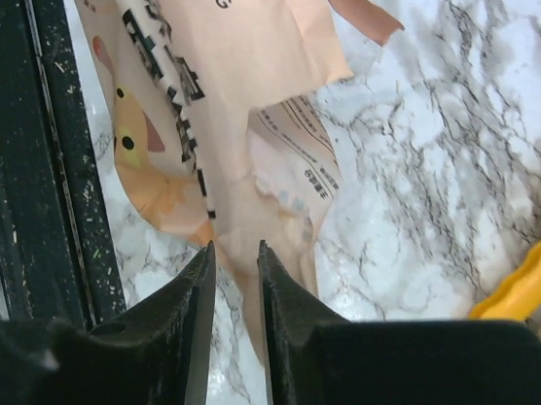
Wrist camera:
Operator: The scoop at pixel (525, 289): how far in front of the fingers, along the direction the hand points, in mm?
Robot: 42
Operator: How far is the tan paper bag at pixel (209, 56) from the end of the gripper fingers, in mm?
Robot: 82
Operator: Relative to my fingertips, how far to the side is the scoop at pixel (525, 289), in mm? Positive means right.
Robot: 197
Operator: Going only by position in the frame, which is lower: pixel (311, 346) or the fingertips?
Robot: pixel (311, 346)
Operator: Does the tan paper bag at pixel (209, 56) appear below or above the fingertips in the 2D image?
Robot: above
